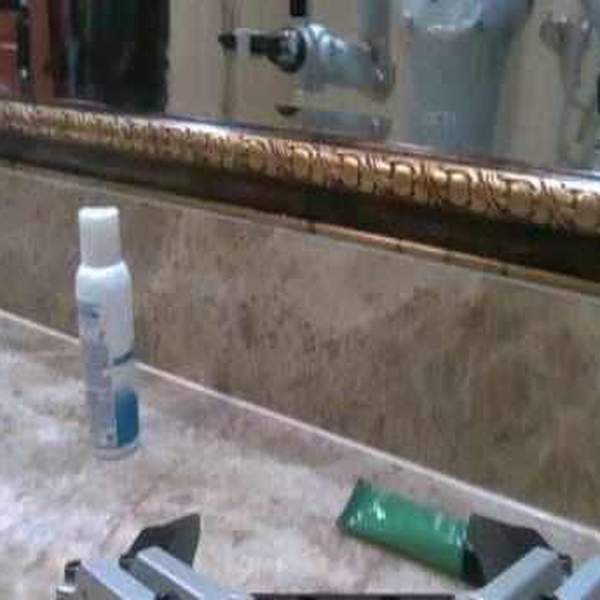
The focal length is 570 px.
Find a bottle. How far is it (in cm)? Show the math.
Position in the image: (109, 332)
Edge pixels: (79, 331), (133, 329)
Span in the image = √((133 - 79)² + (331 - 329)²) = 54 px
True span ≈ 3.7 cm
Distance from the camera = focal length · true span / span in the image = 570 · 3.7 / 54 = 39.1 cm
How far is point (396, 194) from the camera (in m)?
0.394
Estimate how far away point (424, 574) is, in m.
0.353
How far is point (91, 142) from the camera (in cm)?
51.1
